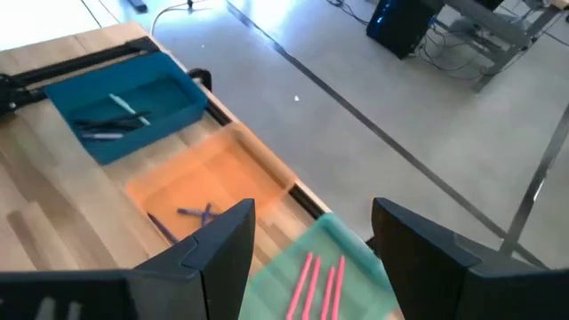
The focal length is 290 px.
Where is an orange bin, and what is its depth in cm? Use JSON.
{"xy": [228, 170], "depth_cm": 61.8}
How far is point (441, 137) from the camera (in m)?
2.207
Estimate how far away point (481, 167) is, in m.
2.110
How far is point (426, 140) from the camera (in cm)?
214.7
